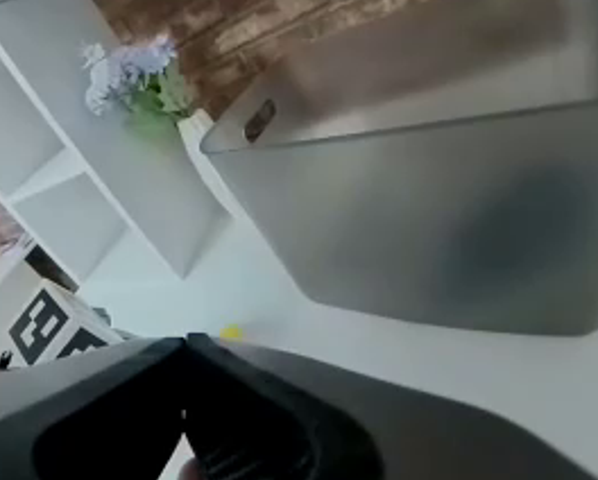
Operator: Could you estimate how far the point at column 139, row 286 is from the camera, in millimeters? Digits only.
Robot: 572
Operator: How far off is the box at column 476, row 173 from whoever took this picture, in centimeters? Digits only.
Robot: 19.5
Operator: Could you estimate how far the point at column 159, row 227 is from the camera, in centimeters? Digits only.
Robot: 50.7
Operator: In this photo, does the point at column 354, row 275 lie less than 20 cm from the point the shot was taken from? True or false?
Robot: false
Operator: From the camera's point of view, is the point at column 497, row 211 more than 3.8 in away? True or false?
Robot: true
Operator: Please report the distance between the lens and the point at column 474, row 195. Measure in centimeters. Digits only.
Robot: 21.0
